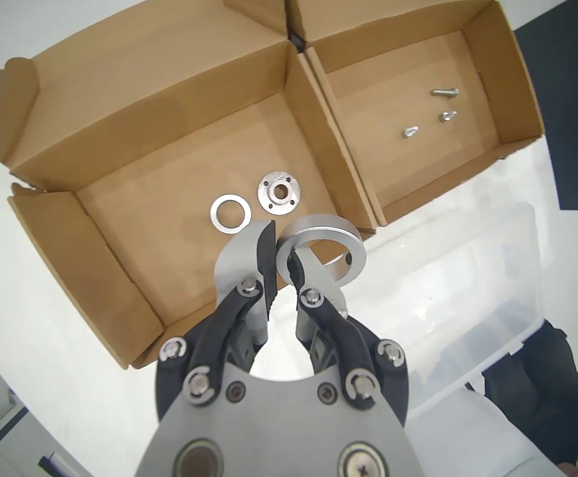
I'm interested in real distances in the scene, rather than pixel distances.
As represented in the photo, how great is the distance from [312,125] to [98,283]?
0.987 feet

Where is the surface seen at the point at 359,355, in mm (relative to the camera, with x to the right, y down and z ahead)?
(25, 37, 68)

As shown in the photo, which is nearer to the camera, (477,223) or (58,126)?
(58,126)

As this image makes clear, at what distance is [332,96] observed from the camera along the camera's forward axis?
0.223 m

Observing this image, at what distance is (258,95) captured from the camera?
0.262m

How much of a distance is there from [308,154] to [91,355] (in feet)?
1.310

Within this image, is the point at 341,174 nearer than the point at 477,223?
Yes

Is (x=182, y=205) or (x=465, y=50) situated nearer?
(x=182, y=205)

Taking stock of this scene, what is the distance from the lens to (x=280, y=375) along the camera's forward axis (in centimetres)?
32.5

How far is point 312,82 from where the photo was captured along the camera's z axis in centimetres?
21.9

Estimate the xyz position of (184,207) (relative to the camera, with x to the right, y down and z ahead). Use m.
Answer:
(-0.123, -0.044, 0.272)

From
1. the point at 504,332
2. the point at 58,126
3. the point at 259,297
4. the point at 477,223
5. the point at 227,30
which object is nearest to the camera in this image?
the point at 259,297

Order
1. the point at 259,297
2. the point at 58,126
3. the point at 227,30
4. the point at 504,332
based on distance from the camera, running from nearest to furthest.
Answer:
the point at 259,297, the point at 58,126, the point at 227,30, the point at 504,332

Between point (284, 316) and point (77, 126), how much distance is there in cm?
32.1

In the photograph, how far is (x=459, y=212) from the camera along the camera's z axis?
34.8 cm

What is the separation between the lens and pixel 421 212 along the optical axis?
336mm

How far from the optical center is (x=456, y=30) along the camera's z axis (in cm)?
30.2

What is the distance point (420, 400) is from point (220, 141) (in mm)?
430

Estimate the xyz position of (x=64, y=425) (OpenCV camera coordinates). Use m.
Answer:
(-0.323, 0.273, 0.279)

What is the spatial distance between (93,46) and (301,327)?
1.525 ft

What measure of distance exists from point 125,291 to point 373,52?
0.446 metres

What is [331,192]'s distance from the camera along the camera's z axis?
0.966ft

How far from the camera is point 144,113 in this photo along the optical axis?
208 mm
